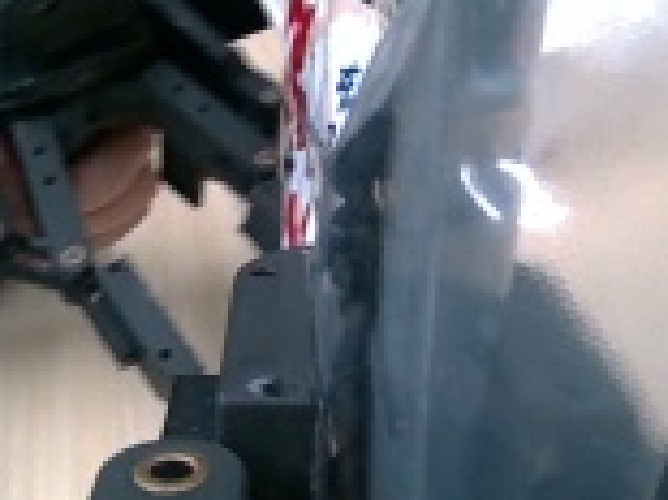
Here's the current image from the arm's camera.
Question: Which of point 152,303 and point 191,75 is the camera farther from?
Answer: point 191,75

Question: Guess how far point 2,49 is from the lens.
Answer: about 25.5 cm

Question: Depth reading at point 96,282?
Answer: about 23.3 cm

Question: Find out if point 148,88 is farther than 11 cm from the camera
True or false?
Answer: true

